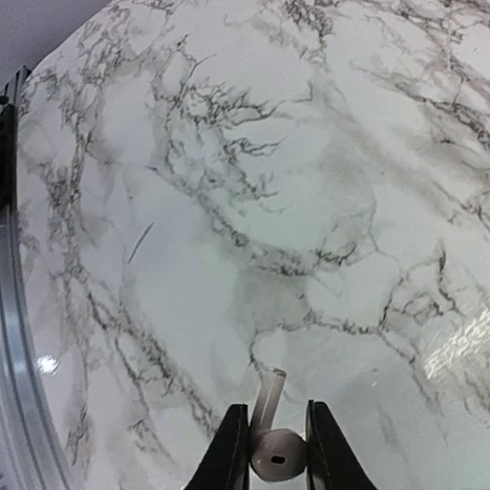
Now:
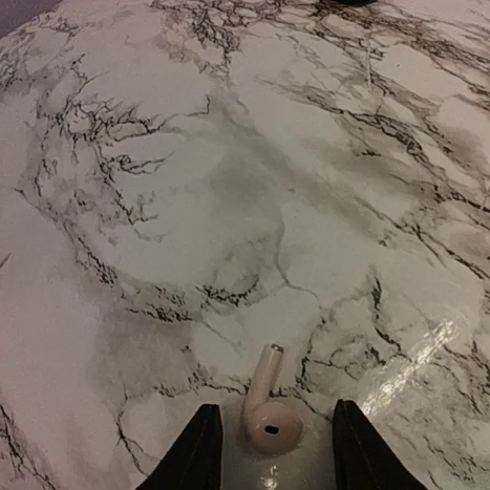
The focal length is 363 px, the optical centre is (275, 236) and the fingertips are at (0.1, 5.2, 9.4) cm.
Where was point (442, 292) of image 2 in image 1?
out of view
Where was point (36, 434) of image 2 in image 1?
[184, 361]
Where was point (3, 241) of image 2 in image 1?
[145, 212]
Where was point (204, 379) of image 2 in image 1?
[314, 319]
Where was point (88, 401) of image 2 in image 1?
[228, 335]
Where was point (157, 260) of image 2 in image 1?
[280, 229]
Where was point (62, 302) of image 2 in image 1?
[203, 261]
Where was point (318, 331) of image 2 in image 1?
[397, 287]
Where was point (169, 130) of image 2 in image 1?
[280, 116]
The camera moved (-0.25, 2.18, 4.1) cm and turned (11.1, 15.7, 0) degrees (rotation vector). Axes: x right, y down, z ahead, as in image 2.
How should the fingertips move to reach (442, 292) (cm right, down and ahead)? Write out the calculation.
Same point in image 1: out of view, so can't triangulate
Depth ≈ 11.4 cm
Right of the camera ≈ 5.7 cm
Down from the camera ≈ 1.9 cm
Offset = (right, down, depth) − fingertips = (5.7, 1.9, 11.4) − (0.1, 5.2, 9.4) = (5.6, -3.3, 2.0) cm
Would the fingertips close on that exact spot? no
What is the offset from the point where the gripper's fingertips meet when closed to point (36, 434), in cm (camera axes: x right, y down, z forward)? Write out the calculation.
Same point in image 1: (184, 361)
Lens distortion: too large to triangulate
Depth ≈ 9.7 cm
Right of the camera ≈ -8.6 cm
Down from the camera ≈ 7.1 cm
Offset = (right, down, depth) − fingertips = (-8.6, 7.1, 9.7) − (0.1, 5.2, 9.4) = (-8.7, 1.9, 0.3) cm
Would the fingertips close on that exact spot? no
